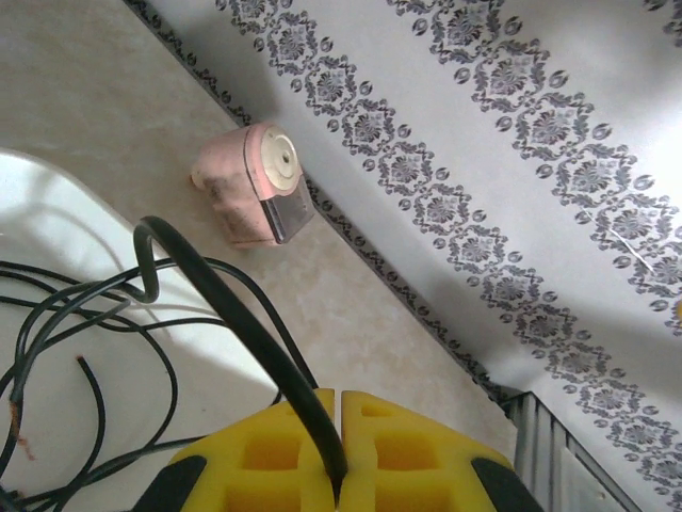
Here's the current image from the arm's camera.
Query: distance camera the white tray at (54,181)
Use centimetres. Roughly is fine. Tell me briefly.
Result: About 21 cm from the camera.
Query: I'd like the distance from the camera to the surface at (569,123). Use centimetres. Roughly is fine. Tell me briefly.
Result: Roughly 37 cm from the viewpoint.
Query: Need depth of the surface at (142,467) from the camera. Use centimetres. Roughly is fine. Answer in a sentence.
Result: The depth is 23 cm.
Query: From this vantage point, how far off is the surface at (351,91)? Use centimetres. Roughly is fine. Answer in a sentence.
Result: Its depth is about 44 cm.
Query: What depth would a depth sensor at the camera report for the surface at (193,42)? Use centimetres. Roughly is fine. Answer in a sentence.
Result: Its depth is about 49 cm.
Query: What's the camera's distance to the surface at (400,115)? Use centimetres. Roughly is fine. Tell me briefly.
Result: Around 43 cm.
